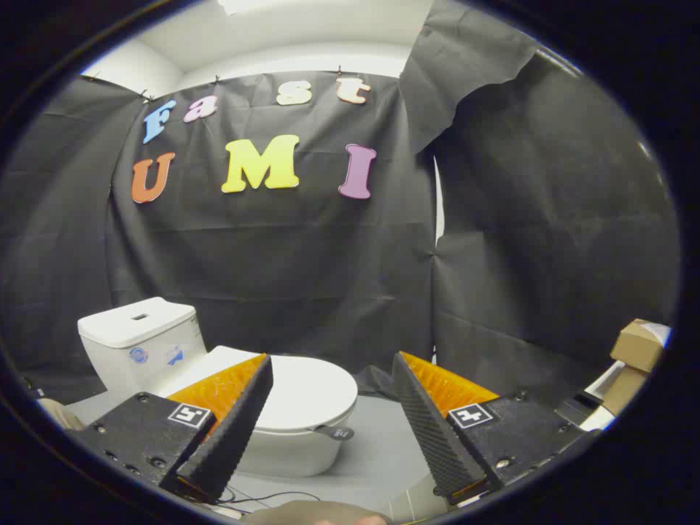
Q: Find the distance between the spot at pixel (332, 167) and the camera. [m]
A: about 1.034 m
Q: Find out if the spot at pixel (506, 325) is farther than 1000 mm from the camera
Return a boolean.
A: false
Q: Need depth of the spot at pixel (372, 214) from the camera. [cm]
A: about 107.9 cm
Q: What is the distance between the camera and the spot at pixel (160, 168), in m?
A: about 0.891 m
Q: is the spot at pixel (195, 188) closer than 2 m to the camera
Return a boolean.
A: true
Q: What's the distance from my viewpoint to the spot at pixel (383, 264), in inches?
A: about 42.6 in
